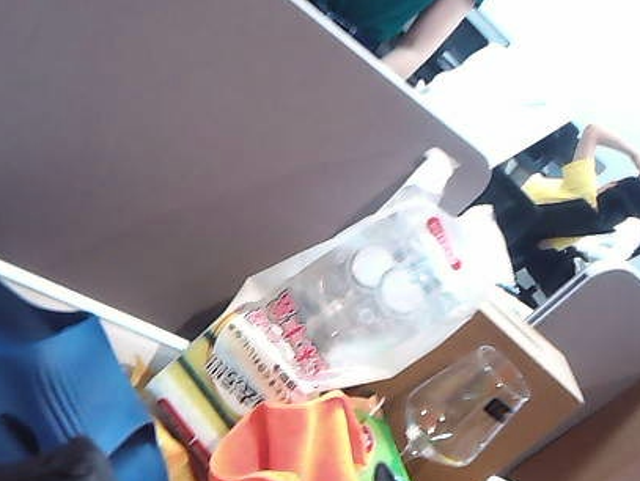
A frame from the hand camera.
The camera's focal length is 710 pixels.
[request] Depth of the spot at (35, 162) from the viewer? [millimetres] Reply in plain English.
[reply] The spot at (35, 162) sits 548mm from the camera.
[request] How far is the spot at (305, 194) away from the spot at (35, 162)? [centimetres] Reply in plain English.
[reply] The 3D distance between the spot at (305, 194) and the spot at (35, 162) comes to 22.1cm.
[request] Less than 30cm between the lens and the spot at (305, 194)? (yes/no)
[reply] no
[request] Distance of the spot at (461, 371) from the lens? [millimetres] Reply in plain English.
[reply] Seen from the camera, the spot at (461, 371) lies at a depth of 646mm.
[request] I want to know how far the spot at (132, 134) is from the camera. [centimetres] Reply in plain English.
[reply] Measured from the camera, the spot at (132, 134) is 54.9cm away.
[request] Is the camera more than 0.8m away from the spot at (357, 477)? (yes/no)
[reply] no
